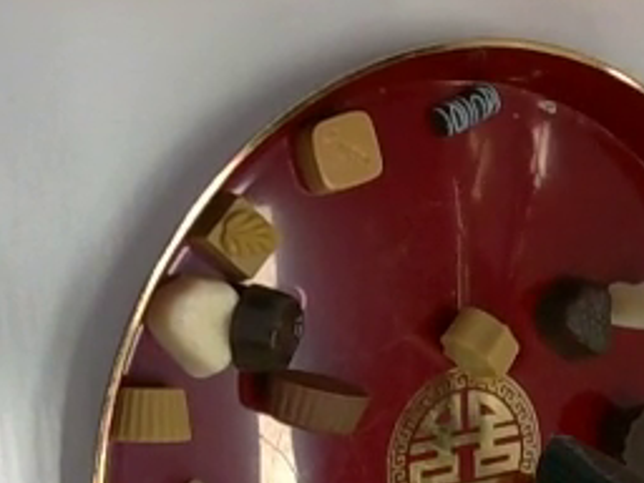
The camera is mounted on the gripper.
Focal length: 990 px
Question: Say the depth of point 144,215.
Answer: 31.7 cm

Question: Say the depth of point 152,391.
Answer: 30.0 cm

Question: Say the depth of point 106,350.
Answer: 31.1 cm

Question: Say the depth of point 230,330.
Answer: 30.9 cm

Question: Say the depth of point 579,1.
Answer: 39.9 cm

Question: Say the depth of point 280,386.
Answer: 31.8 cm

